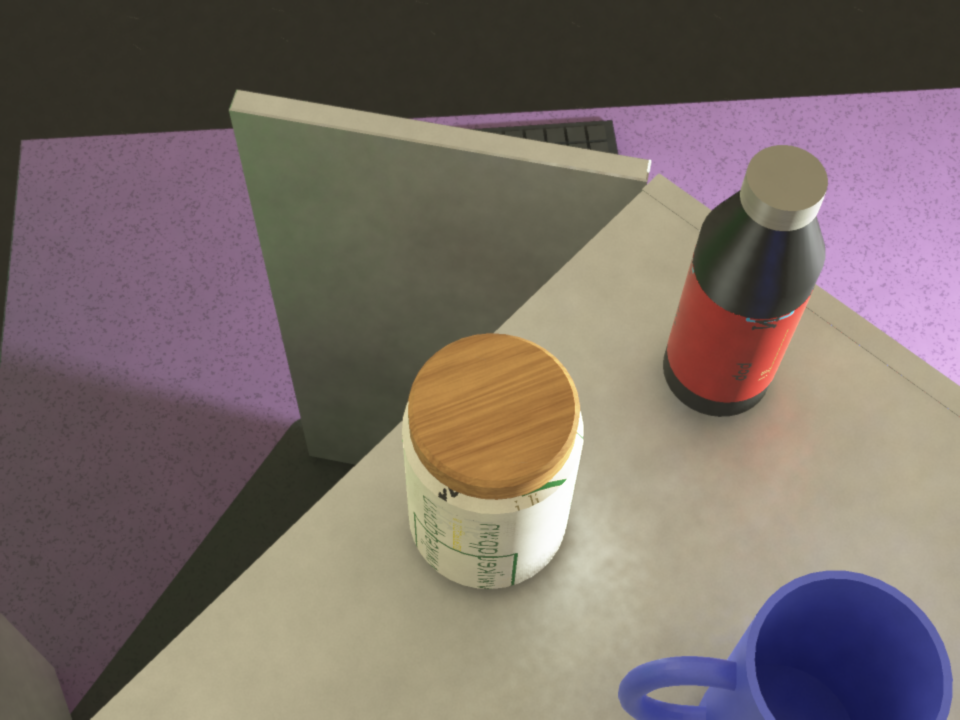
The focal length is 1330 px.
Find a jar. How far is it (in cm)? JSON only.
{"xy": [491, 459], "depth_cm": 47.7}
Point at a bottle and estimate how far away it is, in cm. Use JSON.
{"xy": [748, 284], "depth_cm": 51.6}
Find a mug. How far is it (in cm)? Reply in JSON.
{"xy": [813, 660], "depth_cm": 53.6}
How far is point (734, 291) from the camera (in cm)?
52.0
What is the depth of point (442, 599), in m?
0.57
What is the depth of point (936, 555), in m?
0.58
